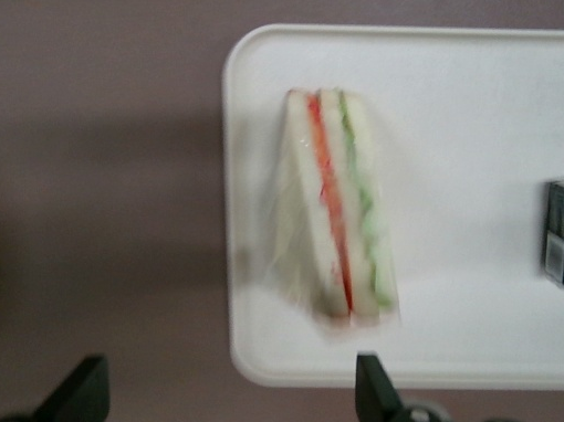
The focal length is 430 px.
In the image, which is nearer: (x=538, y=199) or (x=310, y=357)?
(x=538, y=199)

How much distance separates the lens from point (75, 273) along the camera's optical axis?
0.33 metres

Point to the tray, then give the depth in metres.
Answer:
(467, 336), 0.331 metres

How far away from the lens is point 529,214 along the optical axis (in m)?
0.30

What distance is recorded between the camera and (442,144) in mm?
289

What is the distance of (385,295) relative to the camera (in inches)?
9.41

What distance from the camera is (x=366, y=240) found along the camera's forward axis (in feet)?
0.81

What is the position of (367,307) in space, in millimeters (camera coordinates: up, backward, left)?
(-52, -233, -47)

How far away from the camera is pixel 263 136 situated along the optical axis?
0.960 ft

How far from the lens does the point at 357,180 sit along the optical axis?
261mm

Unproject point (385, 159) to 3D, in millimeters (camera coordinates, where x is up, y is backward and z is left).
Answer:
(36, -293, -72)

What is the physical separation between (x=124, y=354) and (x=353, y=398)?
0.622 feet

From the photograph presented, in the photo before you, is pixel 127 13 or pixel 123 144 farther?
pixel 123 144

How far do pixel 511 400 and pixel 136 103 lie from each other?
371mm

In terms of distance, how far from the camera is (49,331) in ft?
1.14

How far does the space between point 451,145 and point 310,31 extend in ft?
0.40

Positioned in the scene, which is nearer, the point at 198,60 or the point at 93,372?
the point at 93,372

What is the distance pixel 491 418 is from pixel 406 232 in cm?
18.3

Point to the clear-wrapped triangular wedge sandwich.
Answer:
[334, 210]
